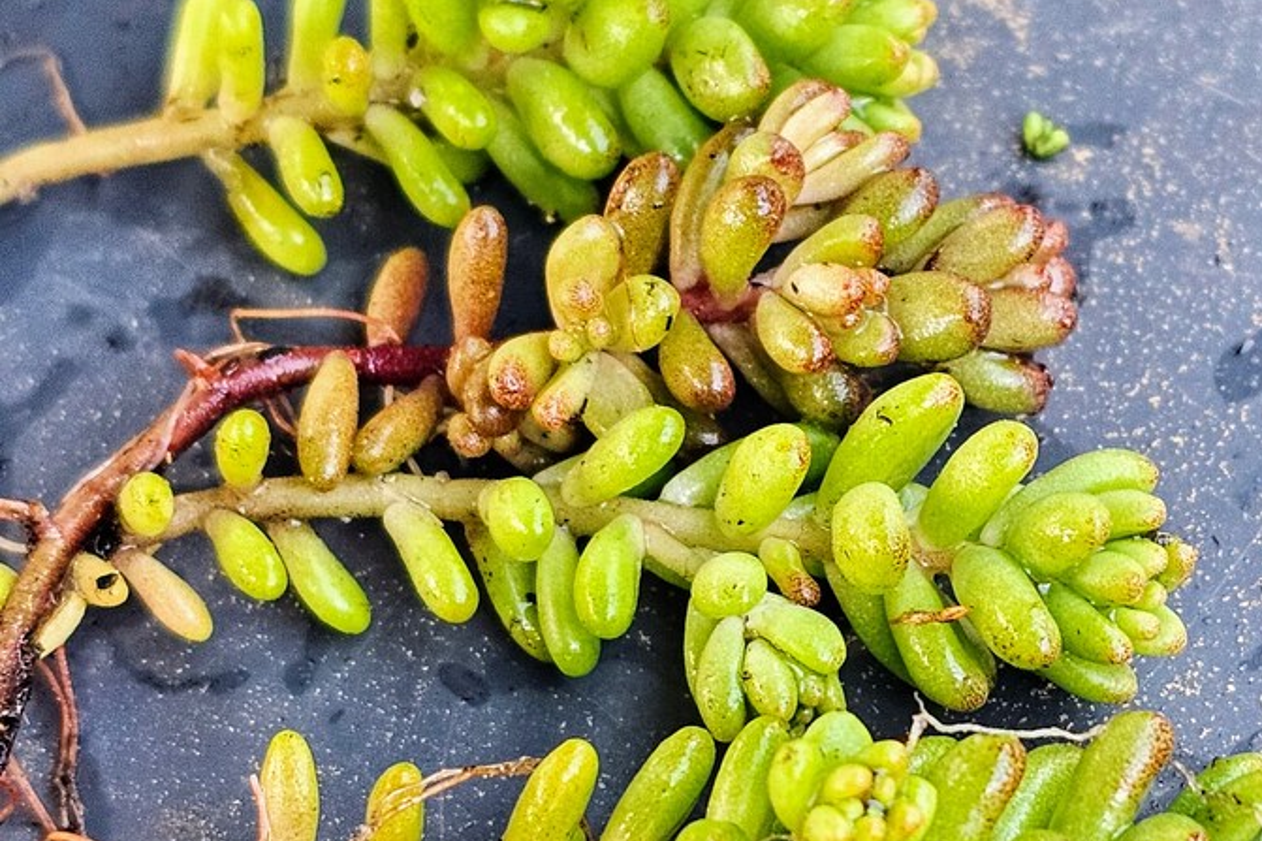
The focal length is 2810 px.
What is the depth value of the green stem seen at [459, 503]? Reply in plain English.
Somewhere near 0.169m.
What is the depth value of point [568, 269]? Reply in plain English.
Estimated at 0.164m.
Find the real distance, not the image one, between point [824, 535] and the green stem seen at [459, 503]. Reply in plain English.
I get 0.022m.
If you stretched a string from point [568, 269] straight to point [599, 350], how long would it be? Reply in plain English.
Straight line: 0.005m.
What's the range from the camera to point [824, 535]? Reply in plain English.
It's roughly 0.166m from the lens.
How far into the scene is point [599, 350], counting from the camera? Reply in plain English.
Somewhere near 0.166m.
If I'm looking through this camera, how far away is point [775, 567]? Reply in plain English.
Roughly 0.165m from the viewpoint.
